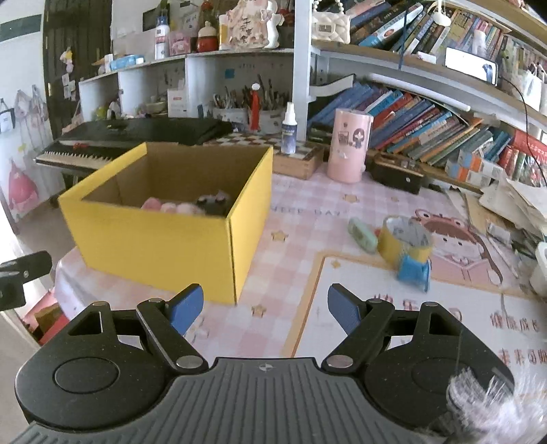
From where this photo was taken, how far away is the bench near [294, 270], in centimetres? Round it. Estimated at 33cm.
Which is farther from the spot the photo was taken from, the yellow box near [164, 239] or the yellow-and-blue toy cup near [409, 251]? The more distant is the yellow-and-blue toy cup.
Estimate the camera's range to pixel [401, 232]. [centimetres] Round it. I'd say 38cm.
